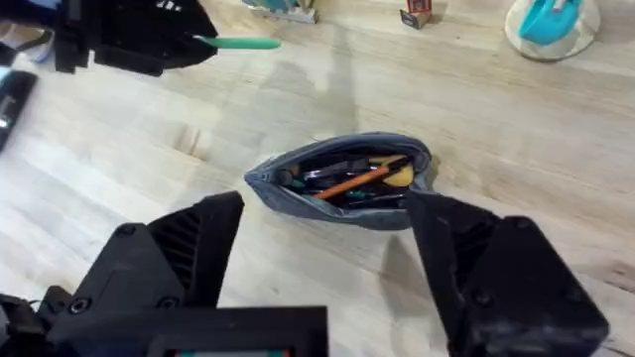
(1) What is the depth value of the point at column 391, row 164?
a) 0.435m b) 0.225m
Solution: a) 0.435m
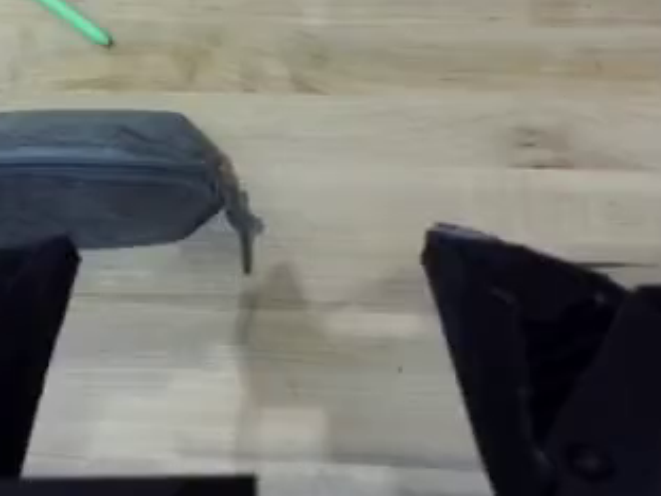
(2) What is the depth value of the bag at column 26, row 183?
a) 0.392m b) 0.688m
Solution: a) 0.392m
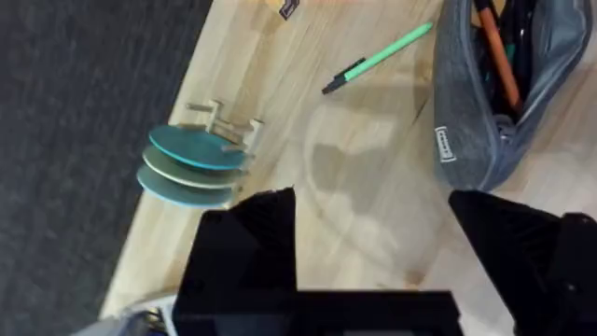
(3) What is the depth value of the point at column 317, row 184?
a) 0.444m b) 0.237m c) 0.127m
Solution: a) 0.444m
